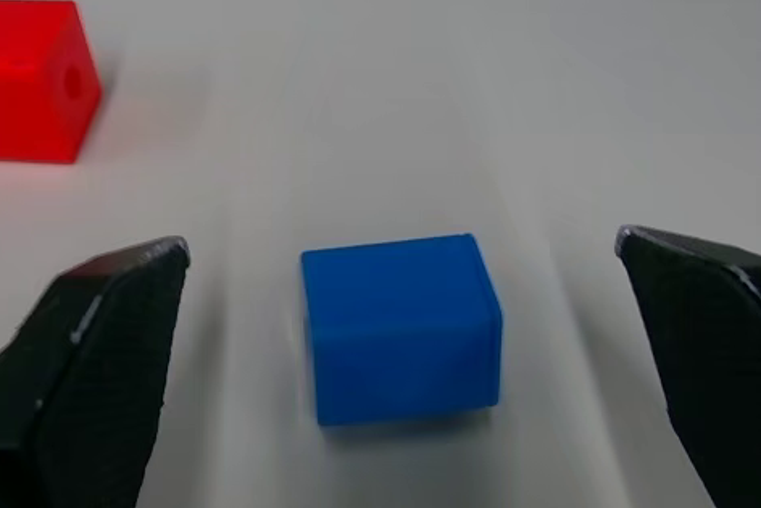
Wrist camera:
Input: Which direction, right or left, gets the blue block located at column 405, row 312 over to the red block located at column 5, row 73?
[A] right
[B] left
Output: [B]
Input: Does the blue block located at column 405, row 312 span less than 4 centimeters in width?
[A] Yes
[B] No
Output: [A]
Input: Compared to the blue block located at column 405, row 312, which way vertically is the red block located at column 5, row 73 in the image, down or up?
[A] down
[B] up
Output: [B]
